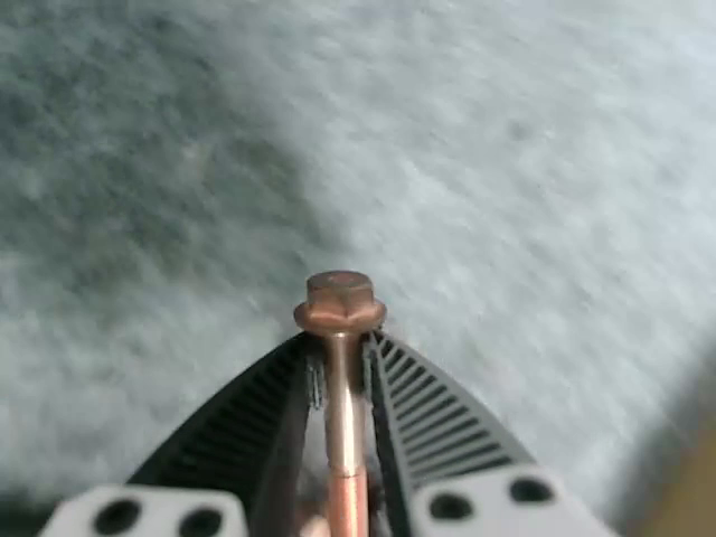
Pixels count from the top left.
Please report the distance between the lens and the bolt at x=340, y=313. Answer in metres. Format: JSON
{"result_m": 0.111}
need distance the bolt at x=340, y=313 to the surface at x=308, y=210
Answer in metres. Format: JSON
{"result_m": 0.038}
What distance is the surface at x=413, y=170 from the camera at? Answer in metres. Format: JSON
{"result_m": 0.147}
